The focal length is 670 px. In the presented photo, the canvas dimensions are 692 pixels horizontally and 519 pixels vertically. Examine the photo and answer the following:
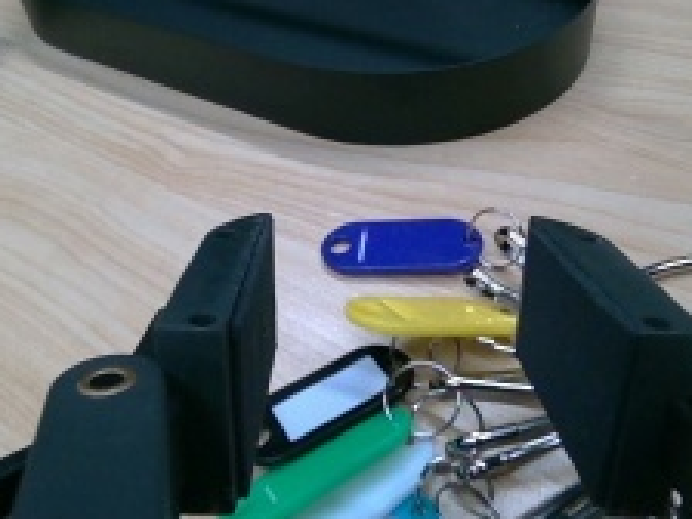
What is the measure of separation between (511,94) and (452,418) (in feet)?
0.41

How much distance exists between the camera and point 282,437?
0.16 meters

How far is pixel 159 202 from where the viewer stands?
0.23 metres

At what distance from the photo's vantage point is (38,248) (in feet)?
0.72

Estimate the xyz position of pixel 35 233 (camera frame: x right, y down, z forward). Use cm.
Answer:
(-10.4, -0.9, 22.5)

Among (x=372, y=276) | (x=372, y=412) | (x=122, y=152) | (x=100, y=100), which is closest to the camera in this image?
(x=372, y=412)

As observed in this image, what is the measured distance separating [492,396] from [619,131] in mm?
121

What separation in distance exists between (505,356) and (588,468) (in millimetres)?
84

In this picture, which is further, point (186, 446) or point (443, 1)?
point (443, 1)

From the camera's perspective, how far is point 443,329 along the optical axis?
162 mm

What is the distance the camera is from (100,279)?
0.21 m

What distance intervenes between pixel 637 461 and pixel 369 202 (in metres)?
0.15

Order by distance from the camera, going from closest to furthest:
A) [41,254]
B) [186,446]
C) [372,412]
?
[186,446] → [372,412] → [41,254]

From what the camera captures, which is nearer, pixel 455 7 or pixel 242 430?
pixel 242 430

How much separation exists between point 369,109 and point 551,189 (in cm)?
6.6

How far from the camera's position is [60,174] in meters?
0.25

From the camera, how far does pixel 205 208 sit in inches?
8.86

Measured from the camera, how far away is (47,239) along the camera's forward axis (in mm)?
222

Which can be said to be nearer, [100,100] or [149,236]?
[149,236]

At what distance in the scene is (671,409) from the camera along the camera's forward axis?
0.251 ft

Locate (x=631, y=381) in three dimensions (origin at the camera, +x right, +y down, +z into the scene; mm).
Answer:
(33, 14, 77)

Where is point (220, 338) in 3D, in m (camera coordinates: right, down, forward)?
(-0.013, 0.008, 0.072)
